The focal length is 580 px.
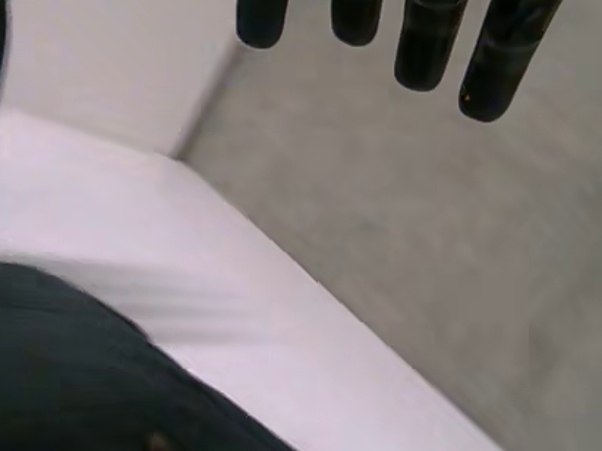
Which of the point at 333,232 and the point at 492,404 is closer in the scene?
the point at 492,404

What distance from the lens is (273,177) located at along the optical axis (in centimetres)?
89.5

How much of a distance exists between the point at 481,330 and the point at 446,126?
25.8cm

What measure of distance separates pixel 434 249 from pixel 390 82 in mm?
253

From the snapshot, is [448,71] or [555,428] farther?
[448,71]

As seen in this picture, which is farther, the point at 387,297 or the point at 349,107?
the point at 349,107

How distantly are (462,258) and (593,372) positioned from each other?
0.179 m

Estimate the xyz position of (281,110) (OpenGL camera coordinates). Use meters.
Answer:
(-0.032, 0.182, -0.925)

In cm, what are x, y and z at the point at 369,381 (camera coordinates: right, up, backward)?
(7.0, -16.1, -59.8)

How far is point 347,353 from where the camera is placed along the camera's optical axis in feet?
2.054

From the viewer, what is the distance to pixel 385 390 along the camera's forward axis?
23.82 inches

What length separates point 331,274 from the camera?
77.6cm

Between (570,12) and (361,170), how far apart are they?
300 millimetres

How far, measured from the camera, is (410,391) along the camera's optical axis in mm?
627

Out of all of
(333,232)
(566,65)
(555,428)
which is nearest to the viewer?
(555,428)

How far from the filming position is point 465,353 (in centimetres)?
65.1

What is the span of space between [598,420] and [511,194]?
0.250m

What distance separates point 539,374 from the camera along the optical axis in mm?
602

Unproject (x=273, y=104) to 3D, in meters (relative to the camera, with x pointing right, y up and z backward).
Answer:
(-0.046, 0.194, -0.937)

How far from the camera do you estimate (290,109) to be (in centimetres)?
91.6

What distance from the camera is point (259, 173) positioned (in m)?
0.912

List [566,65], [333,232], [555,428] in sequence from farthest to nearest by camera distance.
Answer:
1. [333,232]
2. [566,65]
3. [555,428]

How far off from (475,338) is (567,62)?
0.326m
